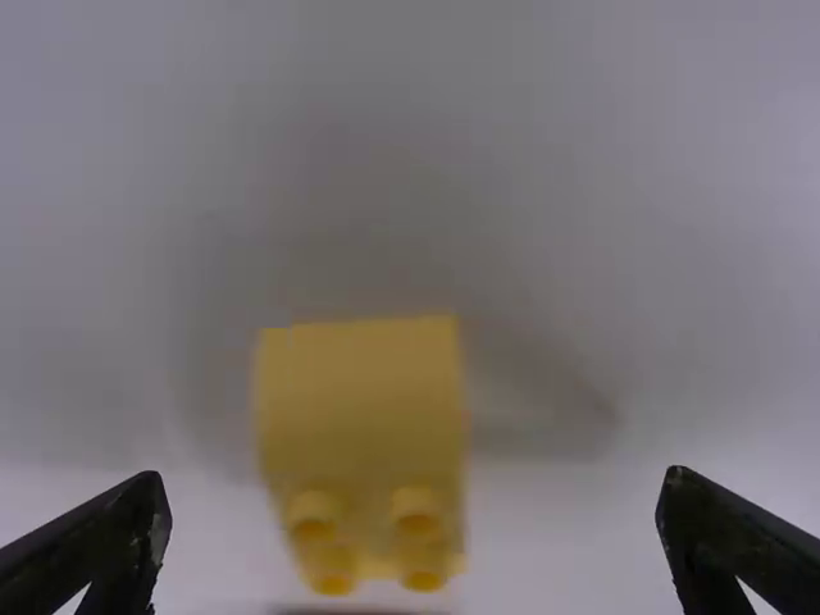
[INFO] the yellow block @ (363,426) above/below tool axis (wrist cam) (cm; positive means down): -2
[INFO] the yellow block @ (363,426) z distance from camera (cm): 8
